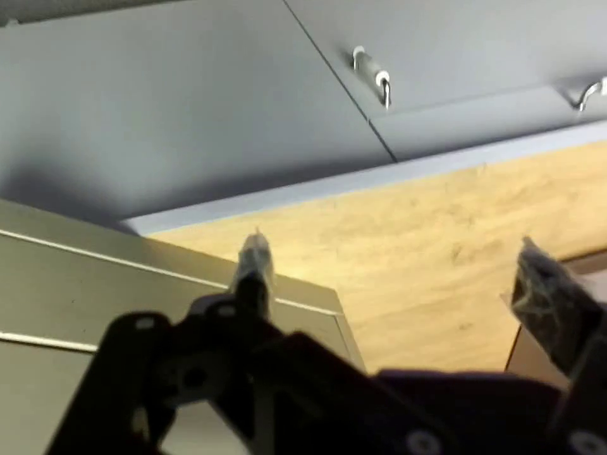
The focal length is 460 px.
Question: The surface at x=45, y=347 to the surface at x=575, y=217, how far? [inches] Leave out the unit.
Answer: 20.4

Question: How much distance separates the camera from the surface at x=371, y=121? [inches] Leave out the unit.
Answer: 21.2

Question: what is the distance from camera to the surface at x=575, y=217 minus the distance to the surface at x=200, y=213
[inches] Leave out the unit.
Answer: 3.9

Question: The surface at x=85, y=272 or the surface at x=45, y=347: which one is nearer the camera?
Answer: surface at x=45, y=347

Question: What's the camera depth reading for the surface at x=252, y=100? [inches] Leave out the unit.
Answer: 23.0

Question: What's the camera's distance to the surface at x=369, y=200? [inches] Leave out the unit.
Answer: 16.7

Question: Estimate, in the real 3D scene, the distance from the surface at x=369, y=200 to the surface at x=85, y=272. [inches] Leave out the unit.
Answer: 9.7

